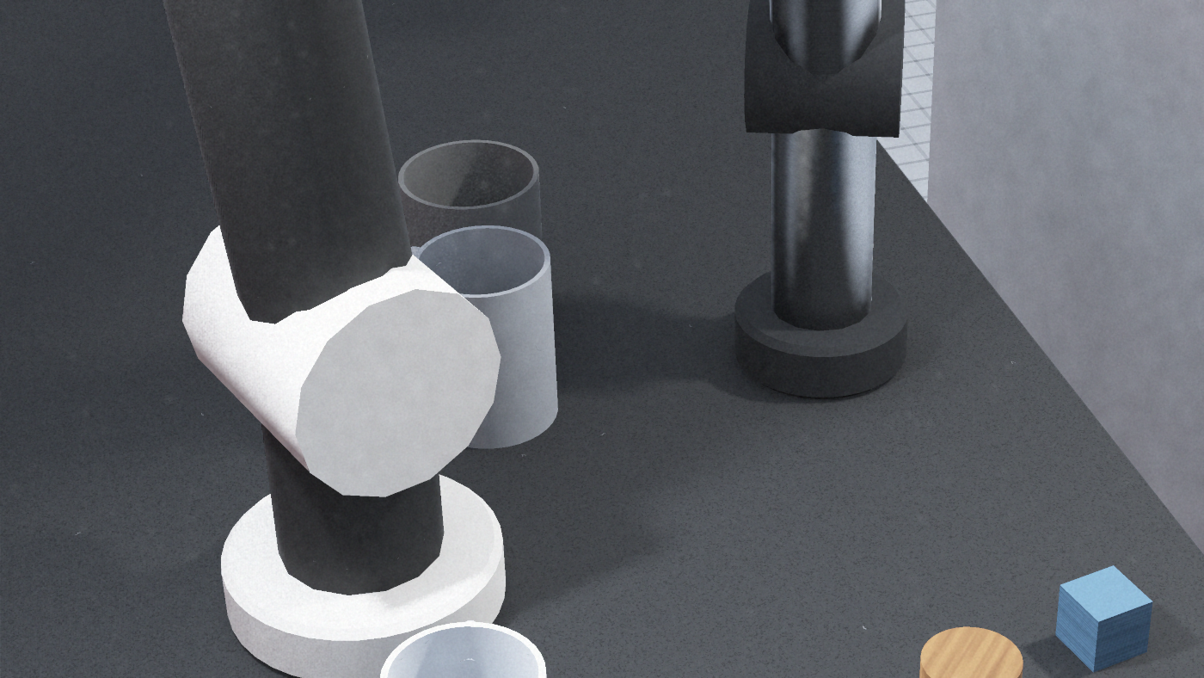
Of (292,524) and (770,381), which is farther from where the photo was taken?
(770,381)

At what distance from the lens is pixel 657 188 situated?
1595mm

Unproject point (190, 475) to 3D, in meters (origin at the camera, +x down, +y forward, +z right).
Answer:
(0.074, 1.350, -0.224)

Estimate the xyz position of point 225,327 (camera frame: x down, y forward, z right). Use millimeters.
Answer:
(-5, 1150, -175)

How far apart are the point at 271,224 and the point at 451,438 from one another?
14.3 centimetres

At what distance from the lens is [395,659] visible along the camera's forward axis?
3.429 ft

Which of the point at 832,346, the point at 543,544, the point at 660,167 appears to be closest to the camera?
the point at 543,544

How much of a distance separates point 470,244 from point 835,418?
0.735 feet

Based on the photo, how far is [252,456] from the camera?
136.3cm

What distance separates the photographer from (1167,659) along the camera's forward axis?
119.8cm

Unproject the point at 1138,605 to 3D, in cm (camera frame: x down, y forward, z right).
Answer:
(12.7, 118.4, 25.6)

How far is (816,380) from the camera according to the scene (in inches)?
54.33

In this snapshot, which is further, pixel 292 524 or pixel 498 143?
pixel 498 143

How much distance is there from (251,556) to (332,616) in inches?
2.59

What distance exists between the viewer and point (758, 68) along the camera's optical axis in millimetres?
1295

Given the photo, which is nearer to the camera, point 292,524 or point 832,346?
point 292,524

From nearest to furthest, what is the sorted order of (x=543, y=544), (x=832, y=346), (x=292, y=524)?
(x=292, y=524)
(x=543, y=544)
(x=832, y=346)

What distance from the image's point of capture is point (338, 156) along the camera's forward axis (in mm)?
1073

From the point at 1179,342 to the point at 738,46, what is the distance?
1.453 ft

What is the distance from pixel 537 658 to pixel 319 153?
23.5 cm

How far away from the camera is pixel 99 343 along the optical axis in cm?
146.4

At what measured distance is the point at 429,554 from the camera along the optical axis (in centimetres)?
121.8

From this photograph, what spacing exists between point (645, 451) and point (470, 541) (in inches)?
6.06
